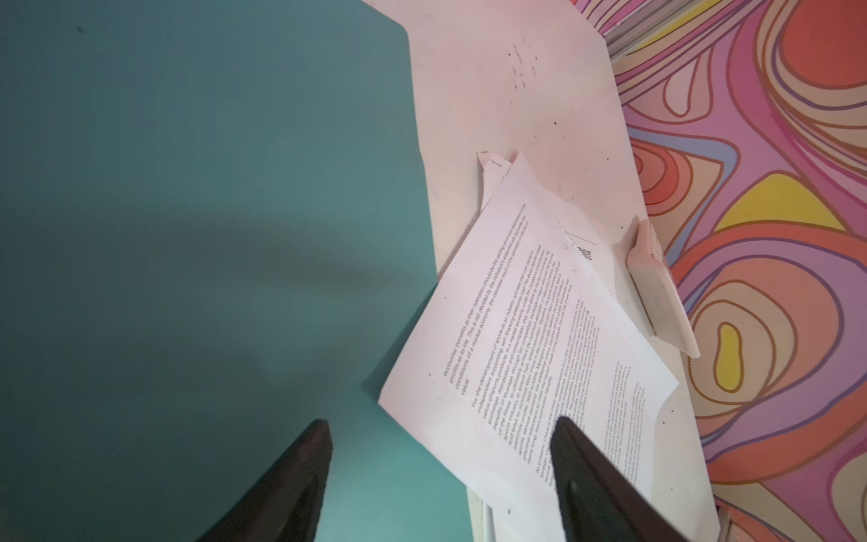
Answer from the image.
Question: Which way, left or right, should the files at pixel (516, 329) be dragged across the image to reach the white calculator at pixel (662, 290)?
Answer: Right.

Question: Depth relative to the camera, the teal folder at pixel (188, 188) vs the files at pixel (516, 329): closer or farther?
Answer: Closer.

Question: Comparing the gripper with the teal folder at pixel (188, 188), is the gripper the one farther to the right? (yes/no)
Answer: Yes.

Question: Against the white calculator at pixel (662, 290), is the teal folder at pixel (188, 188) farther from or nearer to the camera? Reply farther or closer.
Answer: Closer.

